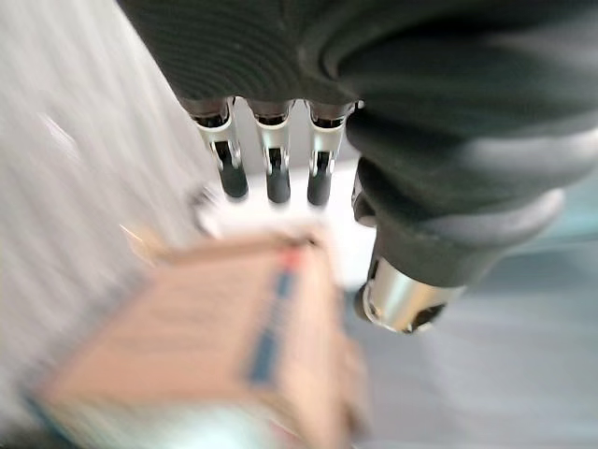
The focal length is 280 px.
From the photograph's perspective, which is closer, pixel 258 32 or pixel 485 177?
pixel 485 177

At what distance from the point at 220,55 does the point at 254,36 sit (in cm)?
1.3

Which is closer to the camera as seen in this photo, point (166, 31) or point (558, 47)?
point (558, 47)

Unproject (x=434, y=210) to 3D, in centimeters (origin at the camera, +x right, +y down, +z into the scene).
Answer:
(3.0, -0.6, 6.6)

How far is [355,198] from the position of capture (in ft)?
0.353

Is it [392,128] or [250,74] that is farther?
[250,74]

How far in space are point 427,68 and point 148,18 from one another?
73 mm

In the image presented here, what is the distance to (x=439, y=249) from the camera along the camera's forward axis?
68 mm

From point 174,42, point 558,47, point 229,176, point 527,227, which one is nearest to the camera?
point 558,47

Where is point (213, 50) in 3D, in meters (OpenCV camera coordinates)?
(-0.026, -0.051, 0.078)

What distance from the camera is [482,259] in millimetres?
65

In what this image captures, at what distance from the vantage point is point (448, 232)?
6.4cm

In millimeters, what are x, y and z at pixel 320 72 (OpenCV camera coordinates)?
(3, -40, 69)

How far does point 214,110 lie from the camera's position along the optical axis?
0.138 meters

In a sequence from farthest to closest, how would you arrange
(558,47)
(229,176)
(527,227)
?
(229,176)
(527,227)
(558,47)

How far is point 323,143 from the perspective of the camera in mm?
158

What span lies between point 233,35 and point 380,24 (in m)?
0.046

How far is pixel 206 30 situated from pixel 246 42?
10 millimetres

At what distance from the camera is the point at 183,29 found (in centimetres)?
7.4

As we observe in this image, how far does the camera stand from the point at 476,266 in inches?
2.62

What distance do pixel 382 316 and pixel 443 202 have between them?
64 millimetres

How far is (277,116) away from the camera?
0.150m
